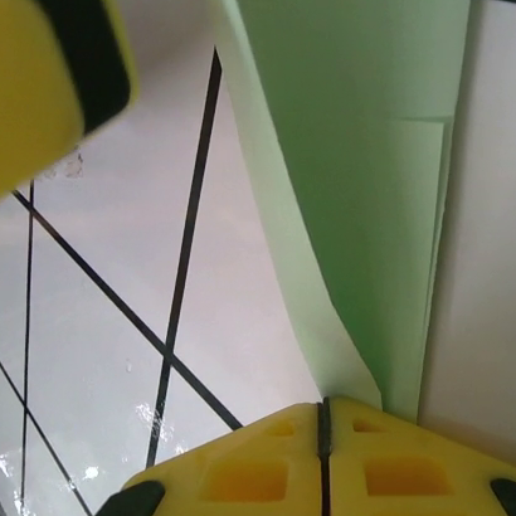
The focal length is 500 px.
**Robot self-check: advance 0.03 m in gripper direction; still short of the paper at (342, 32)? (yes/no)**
No.

